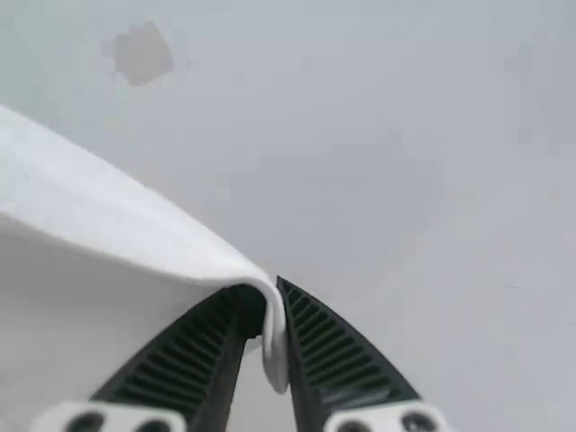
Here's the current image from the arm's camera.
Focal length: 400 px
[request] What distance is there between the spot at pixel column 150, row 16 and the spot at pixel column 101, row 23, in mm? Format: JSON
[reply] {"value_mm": 46}
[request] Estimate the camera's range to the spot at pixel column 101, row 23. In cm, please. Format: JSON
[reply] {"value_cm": 34.9}
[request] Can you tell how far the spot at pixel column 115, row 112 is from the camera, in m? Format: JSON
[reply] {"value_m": 0.354}
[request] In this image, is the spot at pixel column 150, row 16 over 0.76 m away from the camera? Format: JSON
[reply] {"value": false}
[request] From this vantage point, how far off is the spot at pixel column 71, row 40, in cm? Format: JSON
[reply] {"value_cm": 35.6}
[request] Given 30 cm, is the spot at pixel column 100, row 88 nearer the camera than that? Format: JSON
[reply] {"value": false}
